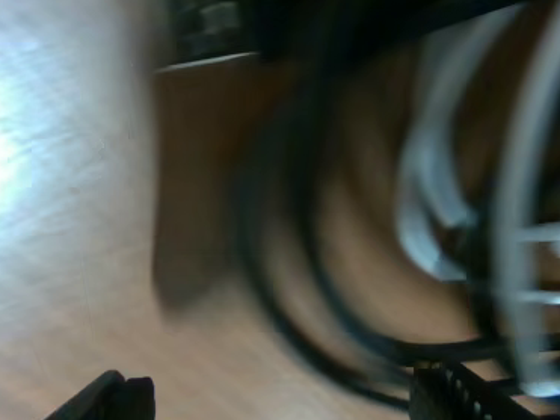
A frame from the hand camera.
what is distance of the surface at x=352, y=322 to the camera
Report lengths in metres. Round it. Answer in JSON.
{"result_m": 0.12}
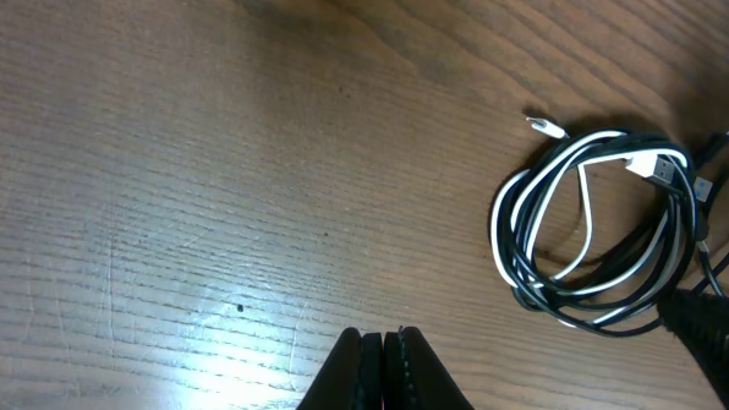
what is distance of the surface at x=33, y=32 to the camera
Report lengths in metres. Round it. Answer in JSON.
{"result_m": 0.15}
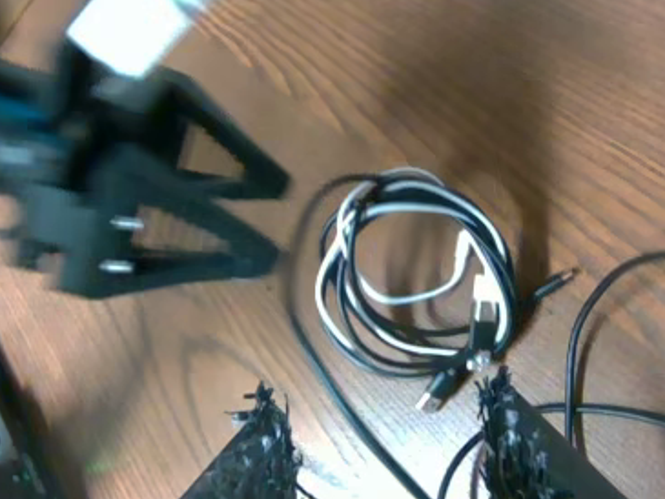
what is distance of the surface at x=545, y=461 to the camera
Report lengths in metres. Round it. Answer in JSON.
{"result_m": 0.07}
